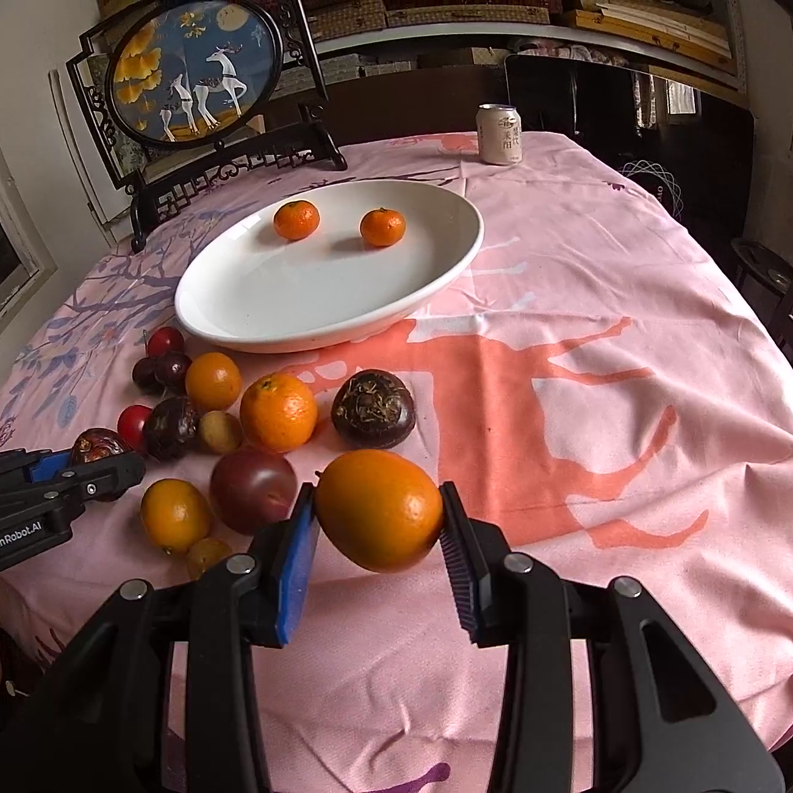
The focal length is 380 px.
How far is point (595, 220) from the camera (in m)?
0.290
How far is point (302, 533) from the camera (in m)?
0.092
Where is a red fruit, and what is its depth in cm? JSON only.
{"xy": [133, 416], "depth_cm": 19.4}
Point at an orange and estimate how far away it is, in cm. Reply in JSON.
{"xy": [377, 505], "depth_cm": 9.9}
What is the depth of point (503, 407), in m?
0.183
